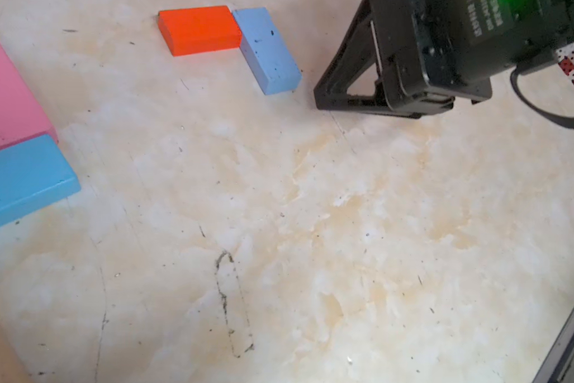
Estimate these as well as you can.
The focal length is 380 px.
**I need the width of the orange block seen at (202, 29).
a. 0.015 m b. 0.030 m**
b.

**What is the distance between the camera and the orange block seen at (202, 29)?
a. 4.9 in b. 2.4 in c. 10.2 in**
c.

